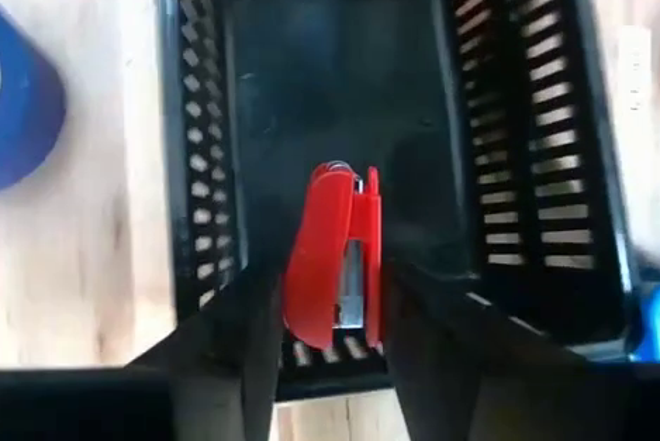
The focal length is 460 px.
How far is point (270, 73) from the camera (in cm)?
15.8
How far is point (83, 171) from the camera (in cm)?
15.1
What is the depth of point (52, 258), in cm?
14.7
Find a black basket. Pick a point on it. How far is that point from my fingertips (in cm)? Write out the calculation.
Where the fingertips would meet: at (334, 268), depth ~ 10.9 cm
Black basket: at (389, 52), depth ~ 16.3 cm
Forward = object depth - fingertip depth = 16.3 - 10.9 = 5.4 cm
Right of the fingertips ~ 2.5 cm
Down from the fingertips ~ -6.8 cm
Distance = sqrt(forward**2 + right**2 + down**2) = sqrt(5.4**2 + 2.5**2 + (-6.8)**2) = 9.0 cm
